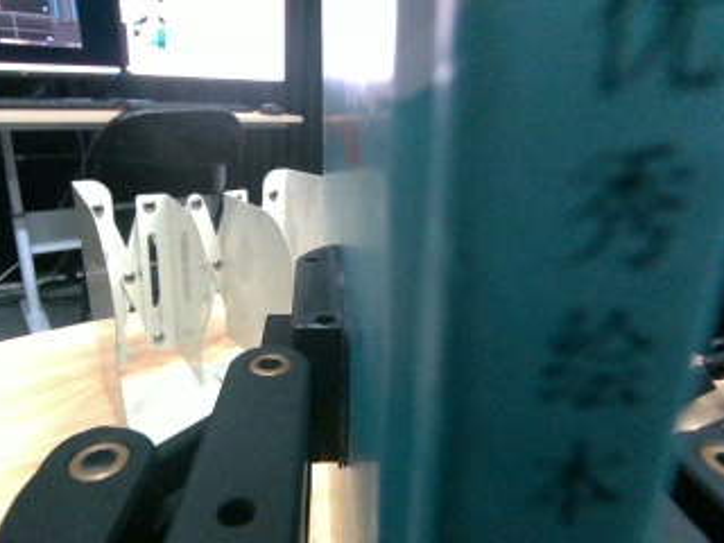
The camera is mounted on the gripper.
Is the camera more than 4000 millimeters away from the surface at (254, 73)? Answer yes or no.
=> no
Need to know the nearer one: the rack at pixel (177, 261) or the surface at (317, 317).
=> surface at (317, 317)
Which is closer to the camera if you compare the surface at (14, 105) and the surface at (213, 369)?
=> surface at (213, 369)
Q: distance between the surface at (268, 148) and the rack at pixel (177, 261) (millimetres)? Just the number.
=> 1968
